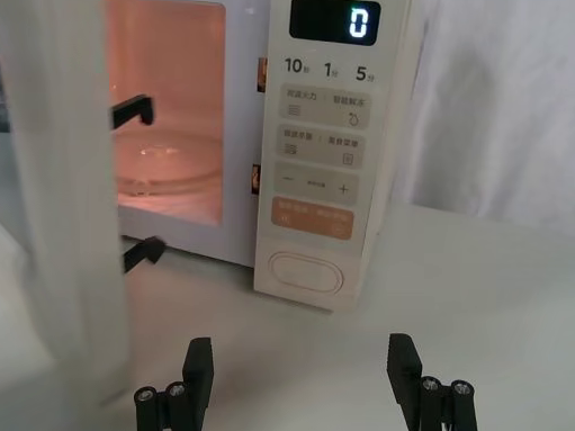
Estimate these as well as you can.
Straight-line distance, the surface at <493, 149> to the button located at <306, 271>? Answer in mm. ~379mm
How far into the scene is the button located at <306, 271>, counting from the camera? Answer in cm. ~33.3cm
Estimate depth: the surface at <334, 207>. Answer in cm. ~30.4cm
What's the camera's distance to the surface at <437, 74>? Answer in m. ~0.567m
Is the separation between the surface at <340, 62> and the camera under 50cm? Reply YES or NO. YES
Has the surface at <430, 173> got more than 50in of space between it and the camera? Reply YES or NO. NO
